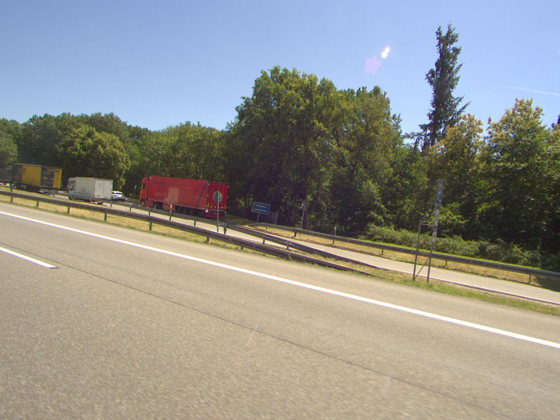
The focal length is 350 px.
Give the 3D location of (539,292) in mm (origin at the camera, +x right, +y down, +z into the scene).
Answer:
(10832, 3287, 13737)

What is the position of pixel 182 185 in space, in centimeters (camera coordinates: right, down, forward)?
(-1084, -264, 3938)

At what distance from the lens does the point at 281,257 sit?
43.8ft

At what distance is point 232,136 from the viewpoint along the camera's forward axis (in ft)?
155

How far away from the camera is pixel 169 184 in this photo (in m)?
41.4

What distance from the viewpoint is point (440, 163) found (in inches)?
1580

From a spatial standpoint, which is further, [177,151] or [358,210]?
[177,151]

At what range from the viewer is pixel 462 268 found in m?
18.3

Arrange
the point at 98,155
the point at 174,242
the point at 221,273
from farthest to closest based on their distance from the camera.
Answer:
the point at 98,155
the point at 174,242
the point at 221,273

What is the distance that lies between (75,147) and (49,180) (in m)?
28.4

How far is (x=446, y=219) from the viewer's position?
3223 cm

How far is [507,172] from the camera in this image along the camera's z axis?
32.2m

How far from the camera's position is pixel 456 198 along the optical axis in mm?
35396

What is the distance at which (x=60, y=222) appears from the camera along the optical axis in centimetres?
1678

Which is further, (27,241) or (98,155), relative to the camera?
(98,155)

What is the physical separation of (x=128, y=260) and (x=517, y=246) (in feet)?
87.8

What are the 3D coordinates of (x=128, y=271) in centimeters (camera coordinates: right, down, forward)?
(-317, 124, 742)

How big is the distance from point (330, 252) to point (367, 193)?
19207 mm

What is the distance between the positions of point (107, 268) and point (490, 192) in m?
37.8

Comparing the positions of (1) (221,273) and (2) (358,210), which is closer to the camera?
(1) (221,273)

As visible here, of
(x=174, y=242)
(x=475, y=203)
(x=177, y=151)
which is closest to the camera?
(x=174, y=242)

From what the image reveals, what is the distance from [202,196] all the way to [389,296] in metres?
30.3

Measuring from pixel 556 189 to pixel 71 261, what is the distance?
37330mm
